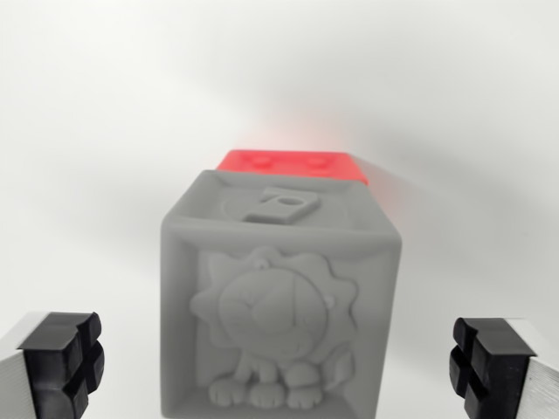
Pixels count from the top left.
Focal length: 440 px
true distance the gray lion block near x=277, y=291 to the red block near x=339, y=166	8.6 centimeters
